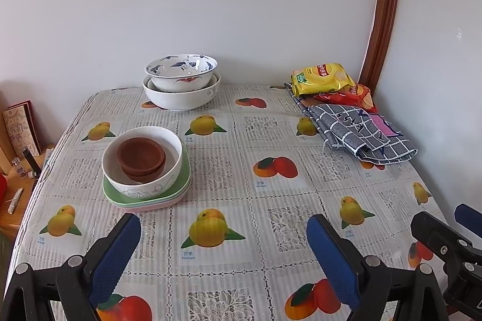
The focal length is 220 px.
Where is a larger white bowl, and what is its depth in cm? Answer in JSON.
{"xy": [189, 100], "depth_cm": 46.0}
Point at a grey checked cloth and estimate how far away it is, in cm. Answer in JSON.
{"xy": [366, 135], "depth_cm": 44.8}
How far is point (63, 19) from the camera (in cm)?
41.5
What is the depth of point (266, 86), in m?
0.65
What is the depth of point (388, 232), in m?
0.28
